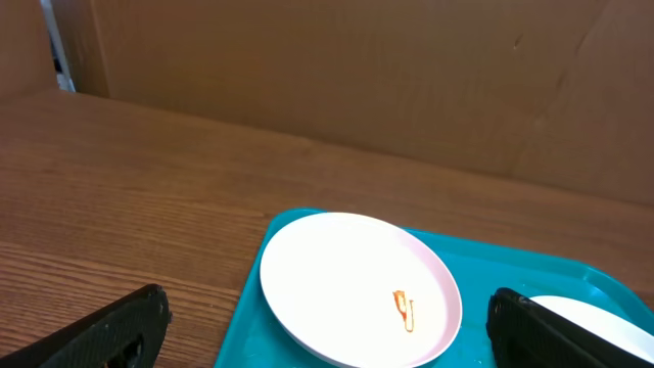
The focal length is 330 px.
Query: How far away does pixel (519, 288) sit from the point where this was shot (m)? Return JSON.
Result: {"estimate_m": 0.351}
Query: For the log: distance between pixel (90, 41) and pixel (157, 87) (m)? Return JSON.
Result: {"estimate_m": 0.130}
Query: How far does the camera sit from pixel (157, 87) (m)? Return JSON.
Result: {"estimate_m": 0.609}
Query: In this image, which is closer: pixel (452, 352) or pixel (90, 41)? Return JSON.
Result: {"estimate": "pixel (452, 352)"}
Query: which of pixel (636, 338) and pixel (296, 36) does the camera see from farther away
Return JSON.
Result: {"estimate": "pixel (296, 36)"}
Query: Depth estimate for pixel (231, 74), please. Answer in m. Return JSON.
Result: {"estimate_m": 0.582}
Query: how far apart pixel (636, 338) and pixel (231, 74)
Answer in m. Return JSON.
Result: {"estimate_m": 0.636}
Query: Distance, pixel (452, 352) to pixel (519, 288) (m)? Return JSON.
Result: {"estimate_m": 0.131}
